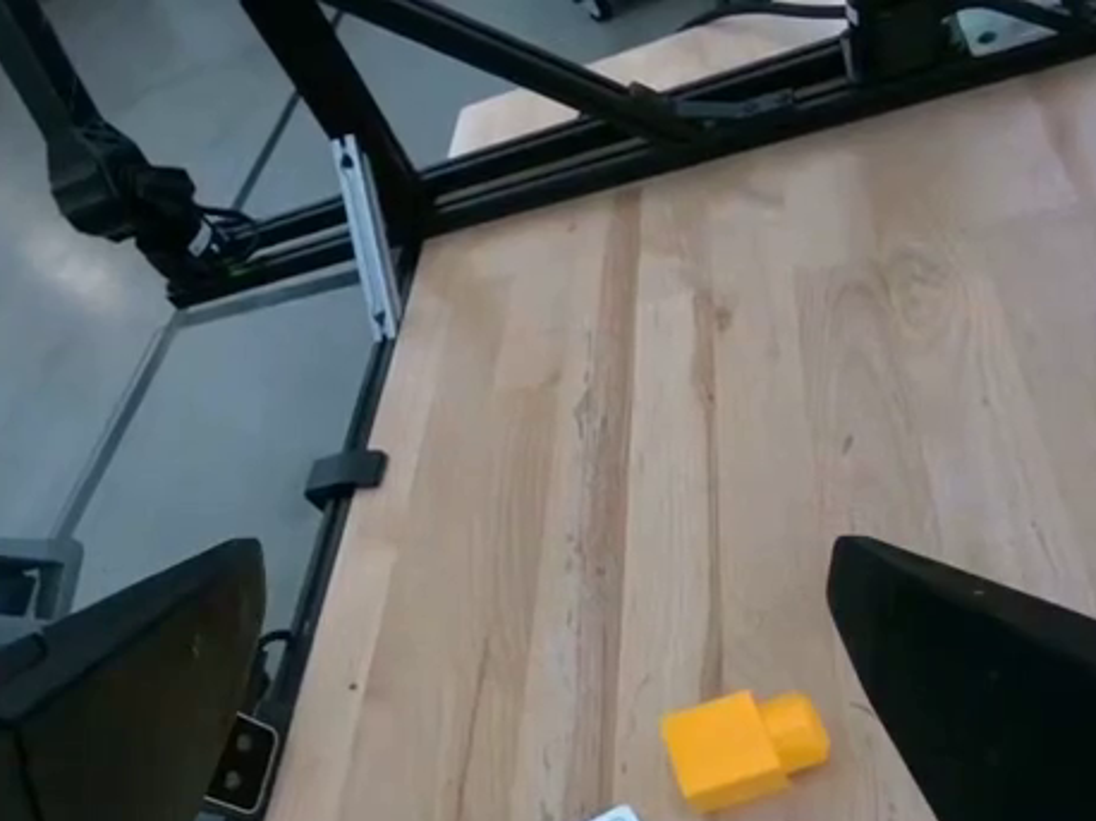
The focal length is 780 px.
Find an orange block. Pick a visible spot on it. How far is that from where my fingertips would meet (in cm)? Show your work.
Where the fingertips would meet: at (544, 568), depth ≈ 10.9 cm
Orange block: at (740, 743), depth ≈ 29.0 cm
Forward = object depth - fingertip depth = 29.0 - 10.9 = 18.1 cm
Right of the fingertips ≈ 9.2 cm
Down from the fingertips ≈ 9.7 cm
Distance = √(forward² + right² + down²) = √(18.1² + 9.2² + 9.7²) = 22.5 cm
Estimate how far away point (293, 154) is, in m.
2.813
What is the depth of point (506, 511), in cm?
44.1
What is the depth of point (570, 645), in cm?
37.7
